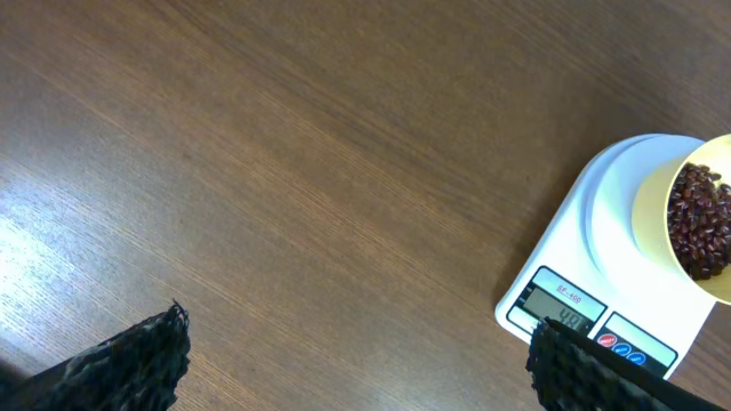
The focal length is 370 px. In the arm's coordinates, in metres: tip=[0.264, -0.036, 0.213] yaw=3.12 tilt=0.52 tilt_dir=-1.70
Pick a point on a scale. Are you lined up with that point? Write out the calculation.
Scale: at (589, 284)
Going straight down, the gripper lands at: (347, 261)
Offset right in the image ≈ 0.201 m
Offset up in the image ≈ -0.016 m
Image right, in the arm's axes = (cos(yaw), sin(yaw)) = (cos(3.12), sin(3.12)) = (-1.000, 0.022)
Image up, in the arm's axes = (-sin(yaw), cos(yaw)) = (-0.022, -1.000)
Move = offset right · image right + offset up · image up = 0.201 · (-1.000, 0.022) + (-0.016) · (-0.022, -1.000) = (-0.201, 0.020) m
New position = tip + move = (0.264, -0.036) + (-0.201, 0.020) = (0.063, -0.016) m
Distance to move = √((-0.201)² + 0.020²) = 0.202 m
Lined up (within 0.02 m)? 0.202 ≥ 0.02, so no
